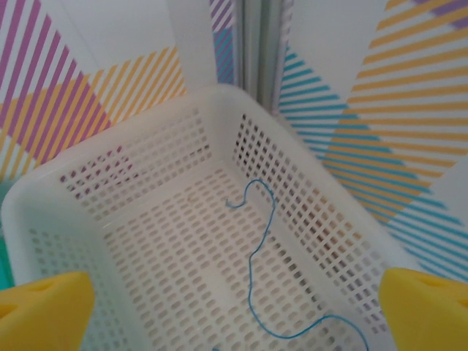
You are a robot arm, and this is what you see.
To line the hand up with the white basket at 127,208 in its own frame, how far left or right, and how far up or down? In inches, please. left 5 and down 5
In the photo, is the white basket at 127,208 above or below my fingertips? above
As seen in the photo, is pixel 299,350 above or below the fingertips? below
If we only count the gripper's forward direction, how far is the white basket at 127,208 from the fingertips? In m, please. 0.23
